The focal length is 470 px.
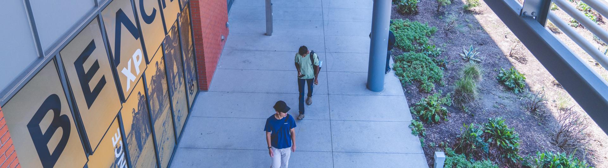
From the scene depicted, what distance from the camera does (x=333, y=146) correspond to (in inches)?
353

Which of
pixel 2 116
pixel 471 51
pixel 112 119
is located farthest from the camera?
pixel 471 51

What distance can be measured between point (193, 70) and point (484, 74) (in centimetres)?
737

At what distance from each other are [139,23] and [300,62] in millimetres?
3570

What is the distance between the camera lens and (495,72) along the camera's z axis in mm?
12367

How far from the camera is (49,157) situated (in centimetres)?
396

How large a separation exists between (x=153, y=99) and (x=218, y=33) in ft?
17.1

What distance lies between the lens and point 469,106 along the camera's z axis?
34.9 ft

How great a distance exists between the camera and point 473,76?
1177cm

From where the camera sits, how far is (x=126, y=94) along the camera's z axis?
5.80 meters

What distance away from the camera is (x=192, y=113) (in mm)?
9883

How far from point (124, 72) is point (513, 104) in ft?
28.4

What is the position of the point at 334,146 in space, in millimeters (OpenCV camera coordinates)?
(579, 1179, 8992)

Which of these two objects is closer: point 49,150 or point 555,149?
point 49,150

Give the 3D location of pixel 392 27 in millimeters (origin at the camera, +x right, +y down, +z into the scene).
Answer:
(2764, -1772, 14875)

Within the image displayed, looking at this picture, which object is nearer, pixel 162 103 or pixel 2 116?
pixel 2 116

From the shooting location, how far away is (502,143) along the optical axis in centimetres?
898

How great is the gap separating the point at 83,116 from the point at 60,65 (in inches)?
24.7

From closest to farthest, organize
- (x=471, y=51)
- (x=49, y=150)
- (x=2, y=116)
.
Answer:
(x=2, y=116)
(x=49, y=150)
(x=471, y=51)

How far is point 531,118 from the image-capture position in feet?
33.8

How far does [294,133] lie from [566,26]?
3959 mm

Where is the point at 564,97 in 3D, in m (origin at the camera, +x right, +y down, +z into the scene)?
(6.04, 0.31, 10.98)

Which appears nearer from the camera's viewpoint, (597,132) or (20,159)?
(20,159)
